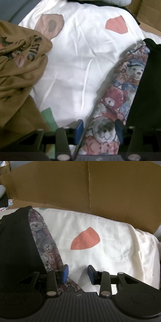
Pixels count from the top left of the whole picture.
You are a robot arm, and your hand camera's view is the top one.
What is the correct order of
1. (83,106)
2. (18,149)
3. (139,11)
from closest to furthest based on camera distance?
(18,149) → (83,106) → (139,11)

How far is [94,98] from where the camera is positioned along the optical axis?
19.6 cm

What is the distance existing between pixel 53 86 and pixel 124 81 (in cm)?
12.4

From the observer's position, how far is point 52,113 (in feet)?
0.58

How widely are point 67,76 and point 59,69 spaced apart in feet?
0.08

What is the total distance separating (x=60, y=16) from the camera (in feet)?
0.91

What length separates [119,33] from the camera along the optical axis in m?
0.27

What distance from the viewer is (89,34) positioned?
10.27 inches

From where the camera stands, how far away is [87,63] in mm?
235

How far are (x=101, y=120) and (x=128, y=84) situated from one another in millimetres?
80

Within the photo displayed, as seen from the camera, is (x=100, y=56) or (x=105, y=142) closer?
(x=105, y=142)

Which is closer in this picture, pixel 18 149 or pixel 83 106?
pixel 18 149

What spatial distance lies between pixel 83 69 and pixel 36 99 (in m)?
0.10

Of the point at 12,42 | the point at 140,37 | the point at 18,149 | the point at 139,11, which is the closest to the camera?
the point at 18,149

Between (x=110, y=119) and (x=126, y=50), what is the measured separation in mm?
167

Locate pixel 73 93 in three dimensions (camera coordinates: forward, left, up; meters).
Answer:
(0.200, 0.012, -0.021)

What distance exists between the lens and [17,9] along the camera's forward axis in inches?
9.53

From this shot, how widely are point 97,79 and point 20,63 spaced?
13.7 centimetres

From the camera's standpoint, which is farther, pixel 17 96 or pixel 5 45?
pixel 5 45

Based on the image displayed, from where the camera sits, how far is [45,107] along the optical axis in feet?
0.60

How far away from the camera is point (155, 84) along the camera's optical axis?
0.20 m

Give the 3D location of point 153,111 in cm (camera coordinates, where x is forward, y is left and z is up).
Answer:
(16.9, -12.0, -5.1)

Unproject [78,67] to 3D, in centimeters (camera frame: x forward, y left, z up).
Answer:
(22.9, 0.5, 2.4)
